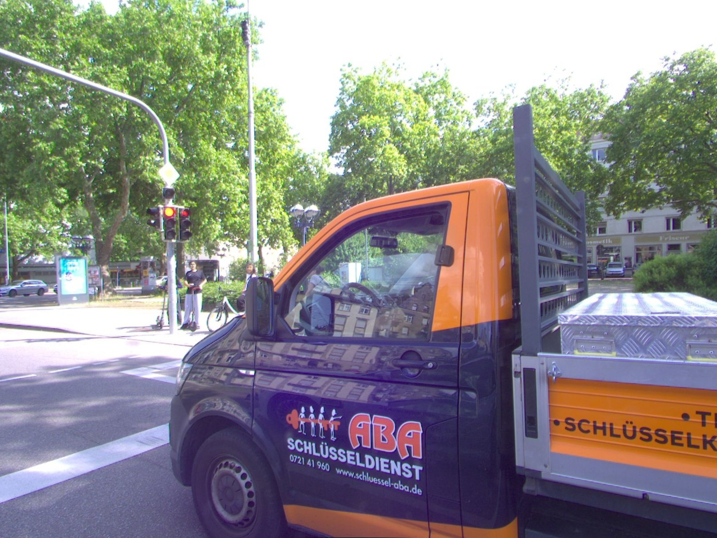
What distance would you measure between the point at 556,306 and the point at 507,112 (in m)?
1.27

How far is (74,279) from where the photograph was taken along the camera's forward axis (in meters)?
22.4

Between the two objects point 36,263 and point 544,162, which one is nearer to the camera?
point 544,162

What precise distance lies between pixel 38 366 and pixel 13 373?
59cm

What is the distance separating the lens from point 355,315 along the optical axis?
7.82 ft

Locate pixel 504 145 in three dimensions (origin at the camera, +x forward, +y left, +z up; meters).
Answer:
(1.37, -0.46, 0.37)

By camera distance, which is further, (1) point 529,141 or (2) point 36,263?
(2) point 36,263

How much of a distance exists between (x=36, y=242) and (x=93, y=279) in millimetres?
48655

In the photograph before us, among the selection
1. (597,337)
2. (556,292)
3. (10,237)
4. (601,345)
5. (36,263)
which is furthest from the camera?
(36,263)

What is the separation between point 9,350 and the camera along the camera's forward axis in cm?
929

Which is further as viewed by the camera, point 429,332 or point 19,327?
point 19,327

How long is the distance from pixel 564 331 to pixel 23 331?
50.4 ft

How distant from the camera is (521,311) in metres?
1.74

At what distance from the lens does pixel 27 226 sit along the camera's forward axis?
49.8 m

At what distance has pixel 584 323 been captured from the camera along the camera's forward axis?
202cm

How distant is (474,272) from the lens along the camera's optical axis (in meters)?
1.76

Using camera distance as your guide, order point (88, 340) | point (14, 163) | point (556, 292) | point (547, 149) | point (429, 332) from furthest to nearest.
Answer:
point (14, 163)
point (88, 340)
point (429, 332)
point (556, 292)
point (547, 149)

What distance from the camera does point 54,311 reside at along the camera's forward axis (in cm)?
1834

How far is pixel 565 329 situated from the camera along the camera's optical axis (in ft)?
10.1

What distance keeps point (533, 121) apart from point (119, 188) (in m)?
36.3

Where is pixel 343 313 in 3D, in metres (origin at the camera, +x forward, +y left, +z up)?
(2.69, 0.08, -0.26)

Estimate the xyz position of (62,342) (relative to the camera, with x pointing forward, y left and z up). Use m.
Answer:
(10.45, 7.05, -1.69)

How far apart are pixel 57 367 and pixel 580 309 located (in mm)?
8399
